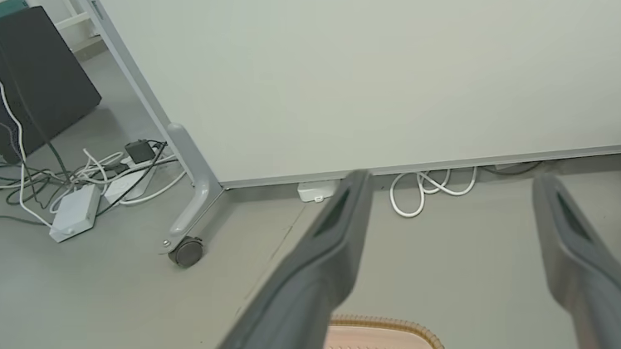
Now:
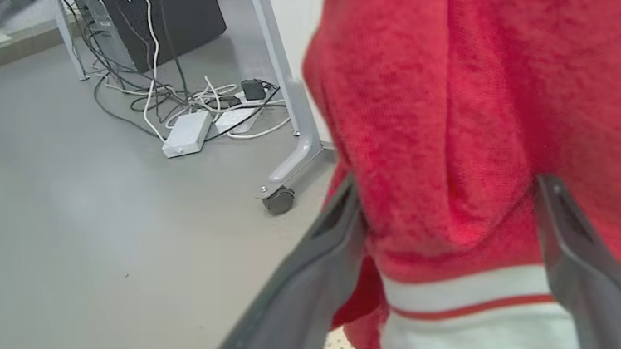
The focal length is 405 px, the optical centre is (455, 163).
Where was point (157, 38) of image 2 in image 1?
[19, 121]
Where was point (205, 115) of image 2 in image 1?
[91, 189]
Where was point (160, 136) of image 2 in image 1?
[45, 222]
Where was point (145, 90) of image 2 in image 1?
[19, 180]
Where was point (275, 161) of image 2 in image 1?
[174, 214]
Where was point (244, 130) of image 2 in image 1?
[138, 194]
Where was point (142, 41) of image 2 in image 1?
[3, 127]
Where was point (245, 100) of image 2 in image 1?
[133, 164]
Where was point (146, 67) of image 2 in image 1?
[15, 156]
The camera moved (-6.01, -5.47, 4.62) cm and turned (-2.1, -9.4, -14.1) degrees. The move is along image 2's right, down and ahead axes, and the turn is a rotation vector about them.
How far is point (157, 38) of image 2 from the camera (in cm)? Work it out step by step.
Same point in image 1: (19, 121)
Lens distortion: too large to triangulate
Estimated depth ≈ 162.4 cm
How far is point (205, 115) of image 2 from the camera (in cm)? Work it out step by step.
Same point in image 1: (91, 189)
Lens distortion: too large to triangulate
Estimated depth ≈ 124.1 cm
